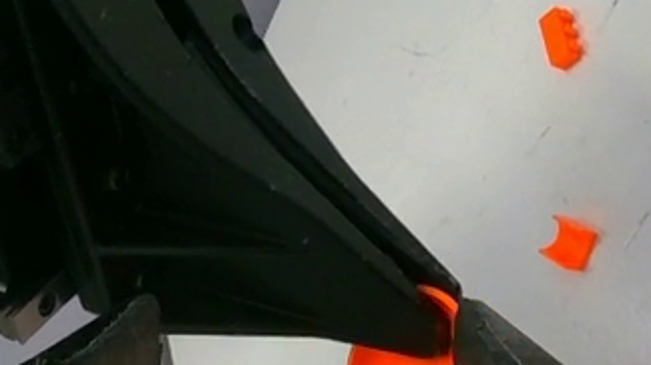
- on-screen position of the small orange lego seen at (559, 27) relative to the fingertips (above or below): Above.
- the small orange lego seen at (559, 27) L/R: Right.
